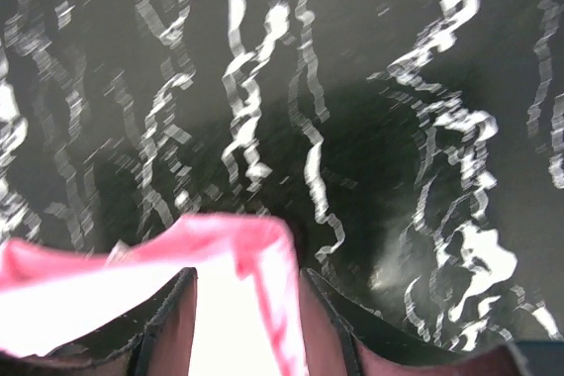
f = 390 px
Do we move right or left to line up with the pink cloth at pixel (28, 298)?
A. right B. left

B

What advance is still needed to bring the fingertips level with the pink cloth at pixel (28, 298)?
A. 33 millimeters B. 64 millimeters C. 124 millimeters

B

